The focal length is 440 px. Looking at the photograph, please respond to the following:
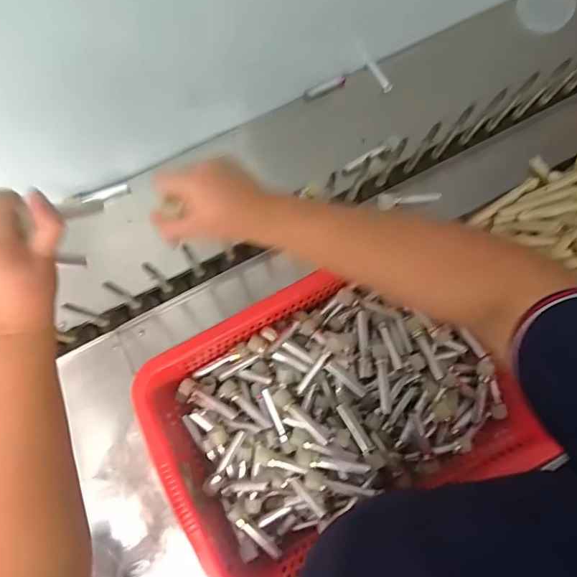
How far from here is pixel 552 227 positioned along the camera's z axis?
2.089ft

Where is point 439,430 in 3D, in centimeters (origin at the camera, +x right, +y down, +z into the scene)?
(22.5, 21.1, 66.6)

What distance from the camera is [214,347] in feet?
2.114

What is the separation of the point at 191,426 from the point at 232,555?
0.180 meters

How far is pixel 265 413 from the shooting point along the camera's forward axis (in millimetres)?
640

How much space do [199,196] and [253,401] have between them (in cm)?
37.5

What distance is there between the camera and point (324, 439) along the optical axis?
0.600 meters

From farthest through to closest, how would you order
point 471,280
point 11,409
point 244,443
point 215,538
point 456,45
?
point 456,45 > point 244,443 > point 215,538 > point 471,280 > point 11,409

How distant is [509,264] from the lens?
14.17 inches

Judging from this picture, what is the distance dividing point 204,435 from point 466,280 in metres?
0.451

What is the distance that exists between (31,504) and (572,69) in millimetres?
789

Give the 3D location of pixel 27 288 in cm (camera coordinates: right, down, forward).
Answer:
(-19.4, 0.0, 32.5)

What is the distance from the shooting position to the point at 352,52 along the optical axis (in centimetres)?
73.7

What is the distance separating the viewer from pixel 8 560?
30.1 cm

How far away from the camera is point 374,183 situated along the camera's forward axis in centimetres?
68.1

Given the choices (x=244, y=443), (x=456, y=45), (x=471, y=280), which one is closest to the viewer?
(x=471, y=280)

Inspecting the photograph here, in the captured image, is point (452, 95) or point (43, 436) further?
point (452, 95)

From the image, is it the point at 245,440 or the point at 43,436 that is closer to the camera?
the point at 43,436

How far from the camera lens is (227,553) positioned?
586 mm

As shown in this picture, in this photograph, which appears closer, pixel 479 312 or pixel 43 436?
pixel 43 436

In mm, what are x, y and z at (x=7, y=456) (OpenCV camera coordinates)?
(-204, 122, 314)

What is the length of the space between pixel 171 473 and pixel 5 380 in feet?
1.033

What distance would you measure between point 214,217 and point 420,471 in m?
0.463
